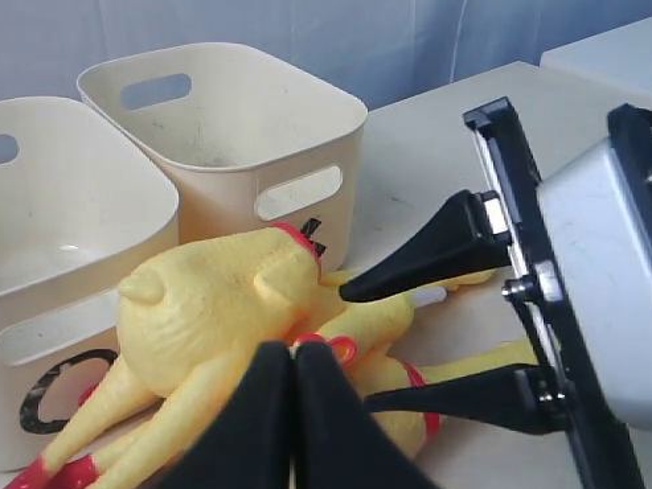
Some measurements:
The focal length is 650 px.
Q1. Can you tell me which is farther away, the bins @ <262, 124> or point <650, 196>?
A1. bins @ <262, 124>

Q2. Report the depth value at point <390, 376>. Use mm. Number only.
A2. 378

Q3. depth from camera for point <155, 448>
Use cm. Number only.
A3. 30.8

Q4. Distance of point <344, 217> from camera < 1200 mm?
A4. Yes

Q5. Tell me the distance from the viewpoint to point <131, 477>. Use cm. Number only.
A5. 29.8

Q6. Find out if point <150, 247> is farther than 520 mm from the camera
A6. No

